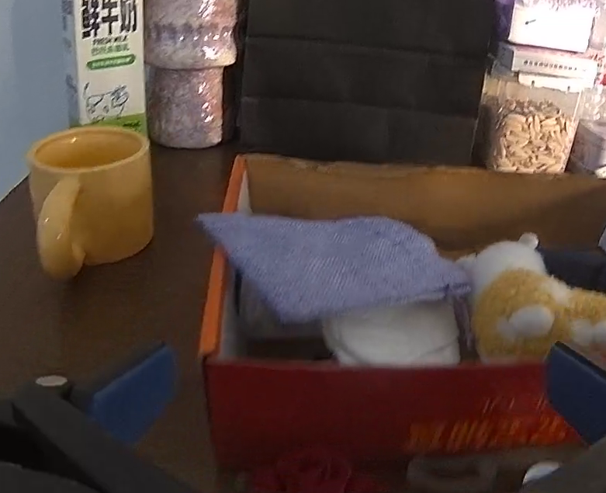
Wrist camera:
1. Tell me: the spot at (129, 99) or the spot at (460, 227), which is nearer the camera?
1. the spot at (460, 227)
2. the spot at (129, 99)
1
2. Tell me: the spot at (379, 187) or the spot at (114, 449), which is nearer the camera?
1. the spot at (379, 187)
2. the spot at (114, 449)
2
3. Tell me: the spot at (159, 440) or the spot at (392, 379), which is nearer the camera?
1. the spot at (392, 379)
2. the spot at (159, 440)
1
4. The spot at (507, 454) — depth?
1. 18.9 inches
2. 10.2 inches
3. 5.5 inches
2
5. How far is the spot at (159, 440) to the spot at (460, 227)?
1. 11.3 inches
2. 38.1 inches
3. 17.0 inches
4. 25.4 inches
1
